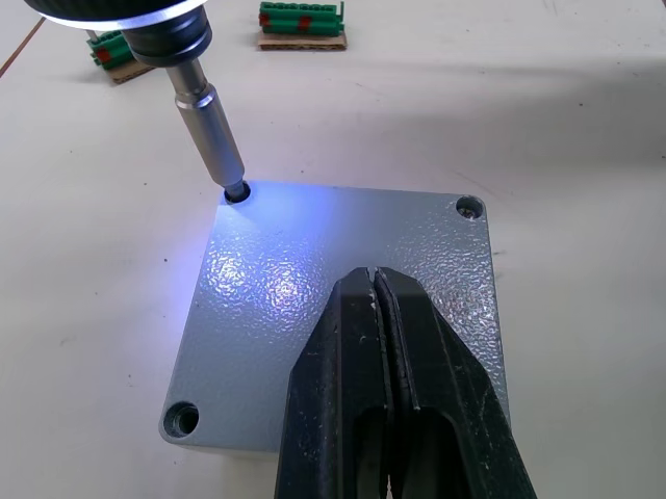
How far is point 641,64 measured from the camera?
24.1 cm

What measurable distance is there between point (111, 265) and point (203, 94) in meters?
0.107

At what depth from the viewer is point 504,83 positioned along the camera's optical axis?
22.9cm

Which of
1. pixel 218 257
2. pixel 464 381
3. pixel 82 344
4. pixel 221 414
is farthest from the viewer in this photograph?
pixel 82 344

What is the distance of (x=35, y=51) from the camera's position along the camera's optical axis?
0.237 metres

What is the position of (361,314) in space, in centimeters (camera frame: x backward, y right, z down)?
(-7.7, 0.5, 1.3)

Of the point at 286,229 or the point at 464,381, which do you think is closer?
the point at 464,381

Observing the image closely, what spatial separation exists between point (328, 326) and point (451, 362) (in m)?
0.024

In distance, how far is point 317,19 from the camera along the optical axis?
23.3cm

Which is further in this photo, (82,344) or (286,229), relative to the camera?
(82,344)

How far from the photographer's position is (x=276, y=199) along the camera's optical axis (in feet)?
0.391

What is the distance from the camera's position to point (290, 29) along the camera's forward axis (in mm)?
235

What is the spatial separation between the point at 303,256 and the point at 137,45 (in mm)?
59

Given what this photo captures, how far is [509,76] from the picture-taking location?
0.762 ft

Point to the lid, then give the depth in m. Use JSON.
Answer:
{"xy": [281, 301], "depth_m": 0.102}

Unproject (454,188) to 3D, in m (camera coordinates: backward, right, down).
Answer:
(-0.191, 0.057, -0.027)

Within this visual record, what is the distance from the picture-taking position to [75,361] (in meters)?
0.149

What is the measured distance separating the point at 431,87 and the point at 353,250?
153 millimetres
